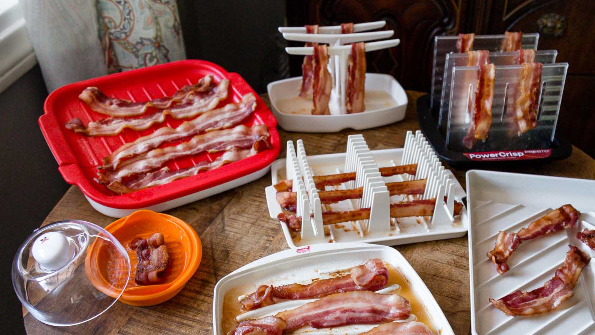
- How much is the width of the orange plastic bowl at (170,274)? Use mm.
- 124 millimeters
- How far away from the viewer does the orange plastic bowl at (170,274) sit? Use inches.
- 27.3 inches
